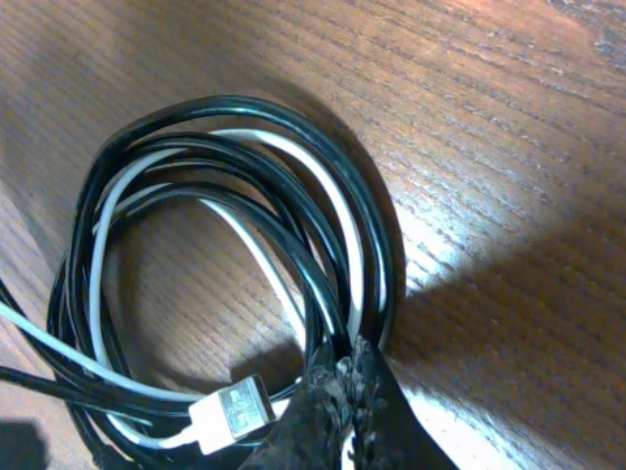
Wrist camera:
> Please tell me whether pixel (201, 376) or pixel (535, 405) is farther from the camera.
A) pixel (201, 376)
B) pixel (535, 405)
A)
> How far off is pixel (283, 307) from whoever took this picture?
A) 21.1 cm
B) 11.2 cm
B)
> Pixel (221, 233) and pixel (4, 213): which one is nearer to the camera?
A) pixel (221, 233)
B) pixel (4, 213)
A)
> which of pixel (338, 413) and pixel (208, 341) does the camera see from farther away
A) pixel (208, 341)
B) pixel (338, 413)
A)
